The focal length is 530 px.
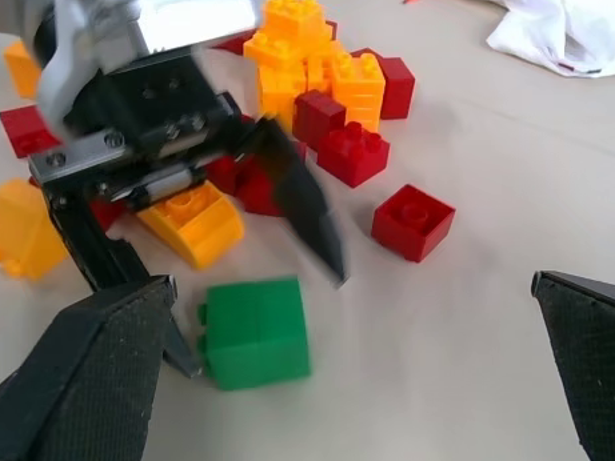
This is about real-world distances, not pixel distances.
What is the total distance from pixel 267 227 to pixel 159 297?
0.19 meters

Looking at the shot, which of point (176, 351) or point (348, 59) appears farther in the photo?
point (348, 59)

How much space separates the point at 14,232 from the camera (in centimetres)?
23.5

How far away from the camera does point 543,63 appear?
1.433 feet

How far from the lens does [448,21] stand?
1.615ft

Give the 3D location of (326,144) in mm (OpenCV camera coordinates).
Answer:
(11, -49, 306)

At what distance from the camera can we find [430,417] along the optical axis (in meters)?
0.21

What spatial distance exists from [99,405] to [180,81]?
145mm

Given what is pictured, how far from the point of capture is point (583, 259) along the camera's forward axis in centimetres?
27.4

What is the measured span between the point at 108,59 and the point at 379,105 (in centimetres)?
20.6

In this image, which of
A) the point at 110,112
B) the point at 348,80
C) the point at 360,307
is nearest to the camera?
the point at 110,112

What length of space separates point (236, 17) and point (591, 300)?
0.12 metres

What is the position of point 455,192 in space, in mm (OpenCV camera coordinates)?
(88, -23, 312)

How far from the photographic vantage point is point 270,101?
12.59 inches

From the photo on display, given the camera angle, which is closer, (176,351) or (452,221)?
(176,351)

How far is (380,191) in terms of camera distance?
310 mm

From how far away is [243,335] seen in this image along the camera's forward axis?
19.3 cm

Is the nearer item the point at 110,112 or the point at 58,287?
the point at 110,112

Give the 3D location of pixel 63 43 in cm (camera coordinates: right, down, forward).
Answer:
(-7.7, -6.0, 17.3)

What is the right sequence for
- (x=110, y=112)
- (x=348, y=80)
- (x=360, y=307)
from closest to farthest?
(x=110, y=112) < (x=360, y=307) < (x=348, y=80)

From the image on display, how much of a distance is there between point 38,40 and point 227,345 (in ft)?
0.46

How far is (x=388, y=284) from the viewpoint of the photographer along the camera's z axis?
0.26m

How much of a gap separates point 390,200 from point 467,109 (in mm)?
154
